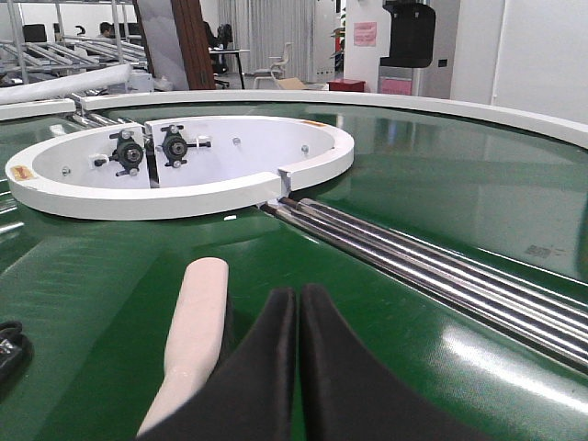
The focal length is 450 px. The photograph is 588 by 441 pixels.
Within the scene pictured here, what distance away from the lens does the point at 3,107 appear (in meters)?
1.32

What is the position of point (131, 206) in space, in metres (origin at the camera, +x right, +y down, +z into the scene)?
(-0.219, 0.003, 0.613)

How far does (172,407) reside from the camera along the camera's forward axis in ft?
0.78

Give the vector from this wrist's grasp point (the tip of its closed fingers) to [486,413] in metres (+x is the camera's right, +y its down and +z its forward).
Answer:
(0.129, 0.112, 0.191)

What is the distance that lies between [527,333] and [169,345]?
0.970 feet

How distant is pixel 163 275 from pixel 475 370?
0.32 metres

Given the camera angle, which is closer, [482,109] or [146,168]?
[146,168]

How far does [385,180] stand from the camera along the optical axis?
0.80 m

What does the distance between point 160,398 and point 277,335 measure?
18.4cm

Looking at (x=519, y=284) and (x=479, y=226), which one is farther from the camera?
(x=479, y=226)

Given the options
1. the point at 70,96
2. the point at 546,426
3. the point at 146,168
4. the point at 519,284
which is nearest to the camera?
the point at 546,426

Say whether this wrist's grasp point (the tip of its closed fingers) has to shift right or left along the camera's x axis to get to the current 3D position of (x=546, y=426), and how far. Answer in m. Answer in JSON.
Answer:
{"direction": "right", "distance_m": 0.164}

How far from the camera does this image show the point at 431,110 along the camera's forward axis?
1.39m

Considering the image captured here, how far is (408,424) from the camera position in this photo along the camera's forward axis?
6.2 cm

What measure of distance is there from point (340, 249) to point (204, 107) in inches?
45.37

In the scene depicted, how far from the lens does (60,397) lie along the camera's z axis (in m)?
0.33

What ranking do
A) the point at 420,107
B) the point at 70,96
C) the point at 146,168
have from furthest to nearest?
1. the point at 70,96
2. the point at 420,107
3. the point at 146,168

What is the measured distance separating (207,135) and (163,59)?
123.2 cm

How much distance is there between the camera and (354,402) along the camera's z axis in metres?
0.07

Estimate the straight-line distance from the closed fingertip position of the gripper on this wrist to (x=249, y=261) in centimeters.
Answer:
40.4

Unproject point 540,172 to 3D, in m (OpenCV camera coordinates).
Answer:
(0.439, -0.057, 0.821)

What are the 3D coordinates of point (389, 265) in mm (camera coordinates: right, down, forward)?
(104, 69, 505)

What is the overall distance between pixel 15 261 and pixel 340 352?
1.815ft

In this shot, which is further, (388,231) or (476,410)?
(388,231)

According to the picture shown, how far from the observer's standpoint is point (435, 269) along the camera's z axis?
1.628 feet

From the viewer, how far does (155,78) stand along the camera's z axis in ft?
7.03

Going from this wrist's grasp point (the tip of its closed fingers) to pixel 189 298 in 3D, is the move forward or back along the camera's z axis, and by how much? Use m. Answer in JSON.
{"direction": "forward", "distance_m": 0.228}
